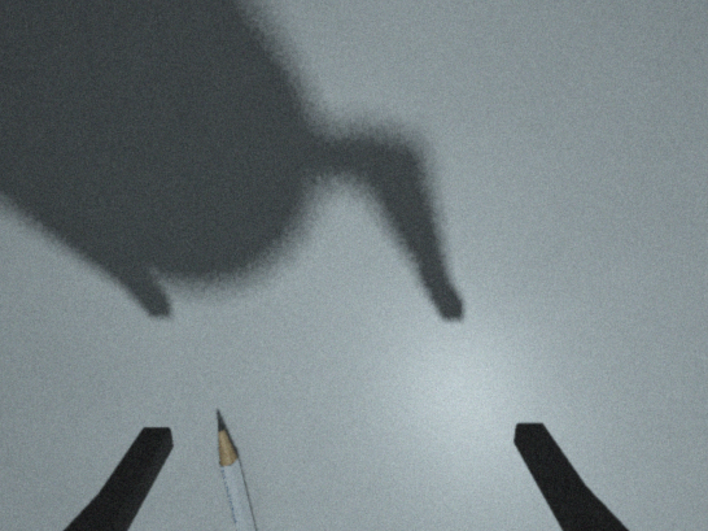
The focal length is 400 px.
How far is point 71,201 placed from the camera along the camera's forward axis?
14.2cm

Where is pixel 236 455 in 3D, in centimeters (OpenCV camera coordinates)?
(-4.7, 7.5, 16.2)

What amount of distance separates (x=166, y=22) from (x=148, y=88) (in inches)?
0.88

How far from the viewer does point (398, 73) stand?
0.440ft

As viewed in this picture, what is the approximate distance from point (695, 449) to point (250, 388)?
17.7 cm

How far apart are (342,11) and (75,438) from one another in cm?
18.8

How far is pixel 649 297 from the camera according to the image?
0.15 metres

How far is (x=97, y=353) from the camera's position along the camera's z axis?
0.15 meters

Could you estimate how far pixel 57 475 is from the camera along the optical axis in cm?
16.3

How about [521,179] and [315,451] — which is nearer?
[521,179]

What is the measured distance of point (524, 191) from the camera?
142mm

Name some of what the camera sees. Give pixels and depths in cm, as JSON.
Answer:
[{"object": "pencil", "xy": [237, 497], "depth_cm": 15.7}]

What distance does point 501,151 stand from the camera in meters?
0.14

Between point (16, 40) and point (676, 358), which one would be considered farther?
point (676, 358)

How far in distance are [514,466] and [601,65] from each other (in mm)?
152

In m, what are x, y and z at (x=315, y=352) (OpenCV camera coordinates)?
(-0.014, 0.033, 0.154)

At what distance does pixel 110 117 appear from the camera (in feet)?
0.45
